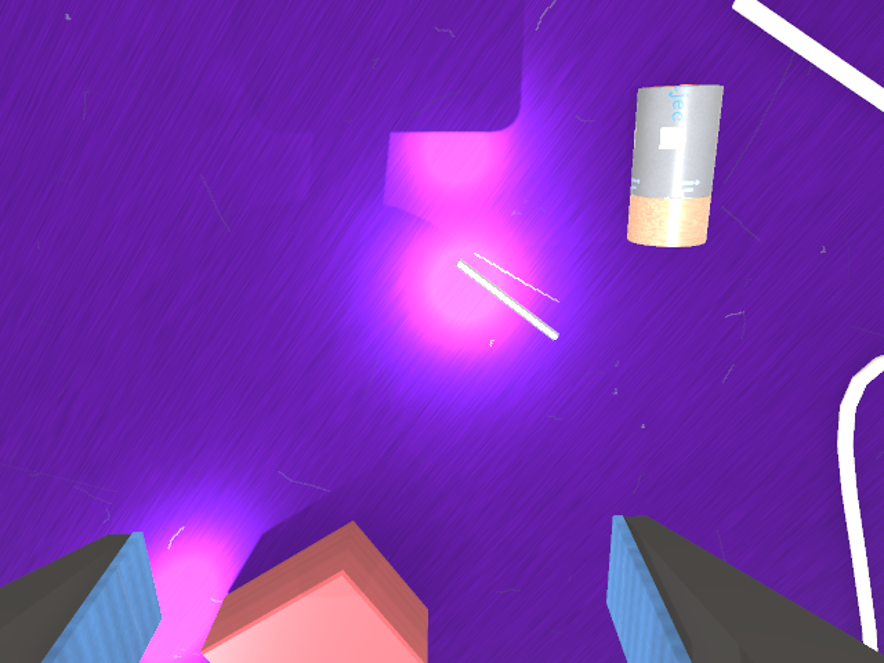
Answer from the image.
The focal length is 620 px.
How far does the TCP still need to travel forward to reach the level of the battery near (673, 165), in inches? 4.9 in more.
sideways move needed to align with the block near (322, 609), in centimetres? Should be 3.5 cm to the left.
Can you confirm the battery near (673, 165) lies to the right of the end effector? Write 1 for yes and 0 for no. 1
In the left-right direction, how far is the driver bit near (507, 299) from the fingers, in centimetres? From here, 3.6 cm to the right.
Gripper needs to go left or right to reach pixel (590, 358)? Pixel (590, 358)? right.
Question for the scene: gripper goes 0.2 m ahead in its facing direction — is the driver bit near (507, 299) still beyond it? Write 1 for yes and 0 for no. 0
